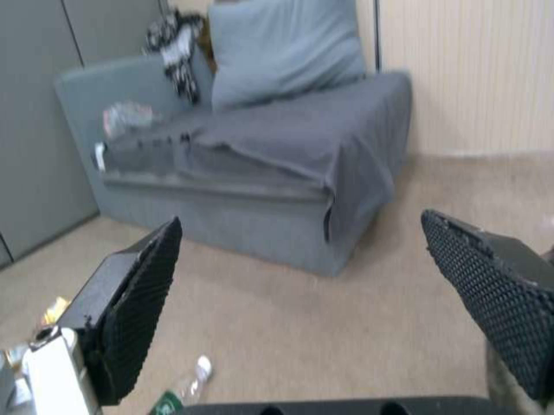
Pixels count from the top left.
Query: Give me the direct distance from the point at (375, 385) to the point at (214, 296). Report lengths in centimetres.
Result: Around 42.2 cm, point to point.
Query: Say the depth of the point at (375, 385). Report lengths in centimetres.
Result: Roughly 46.5 cm.
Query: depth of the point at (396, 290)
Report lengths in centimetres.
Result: 62.4 cm from the camera.
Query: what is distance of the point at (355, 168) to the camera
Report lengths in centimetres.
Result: Roughly 57.6 cm from the viewpoint.
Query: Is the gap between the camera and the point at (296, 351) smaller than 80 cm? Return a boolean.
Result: True
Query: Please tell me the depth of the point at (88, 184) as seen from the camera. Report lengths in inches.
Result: Roughly 55.0 in from the viewpoint.
